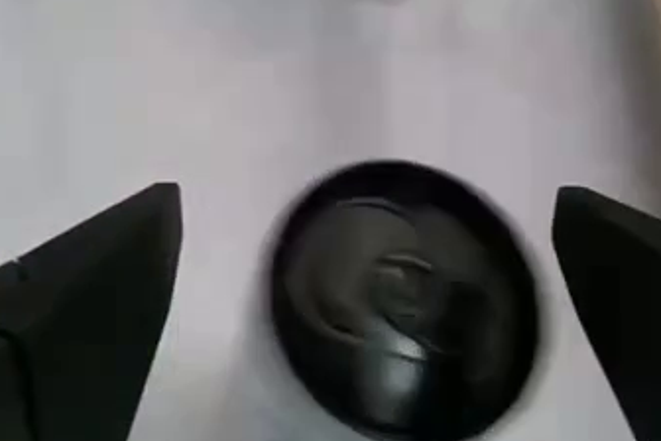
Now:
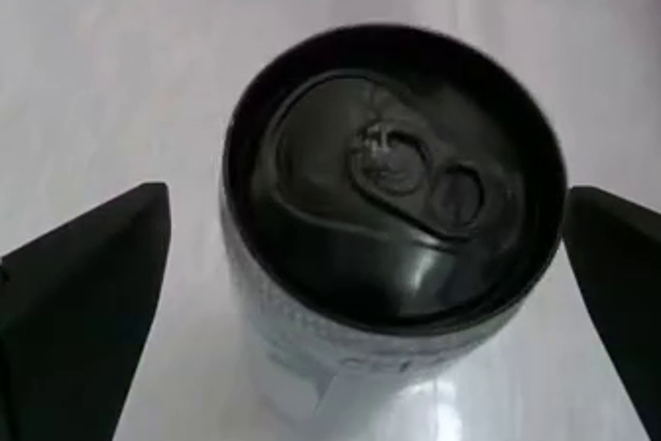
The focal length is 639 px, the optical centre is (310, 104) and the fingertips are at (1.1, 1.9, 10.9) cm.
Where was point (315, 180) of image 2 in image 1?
[340, 298]
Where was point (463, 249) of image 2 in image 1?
[463, 365]
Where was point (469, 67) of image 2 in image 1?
[468, 206]
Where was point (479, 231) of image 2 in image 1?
[476, 349]
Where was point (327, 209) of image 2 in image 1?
[349, 325]
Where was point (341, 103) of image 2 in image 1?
[363, 229]
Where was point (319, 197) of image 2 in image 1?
[342, 314]
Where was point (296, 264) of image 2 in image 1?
[323, 376]
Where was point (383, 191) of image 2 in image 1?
[396, 314]
